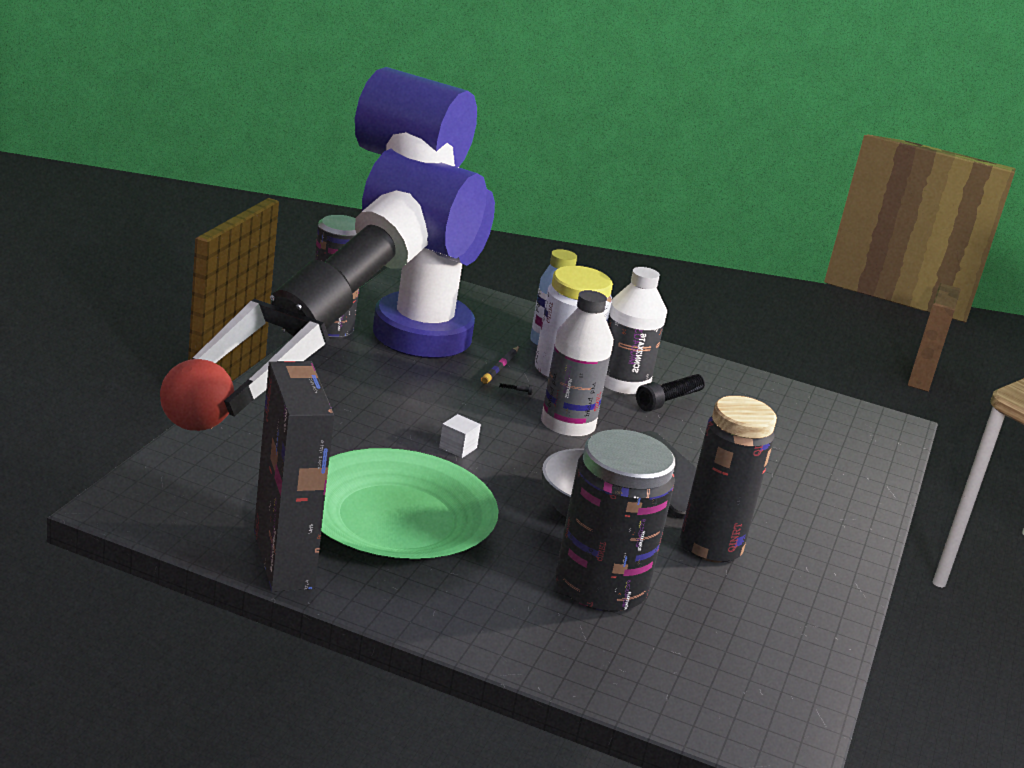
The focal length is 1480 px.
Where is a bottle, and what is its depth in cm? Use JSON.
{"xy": [635, 332], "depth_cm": 165.4}
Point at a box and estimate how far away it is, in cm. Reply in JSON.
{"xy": [293, 474], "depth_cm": 120.9}
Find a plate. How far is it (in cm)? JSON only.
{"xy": [405, 504], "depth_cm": 140.5}
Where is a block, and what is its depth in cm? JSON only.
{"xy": [459, 436], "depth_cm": 149.8}
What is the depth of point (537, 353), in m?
1.696
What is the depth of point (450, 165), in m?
1.487
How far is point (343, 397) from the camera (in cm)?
158.0
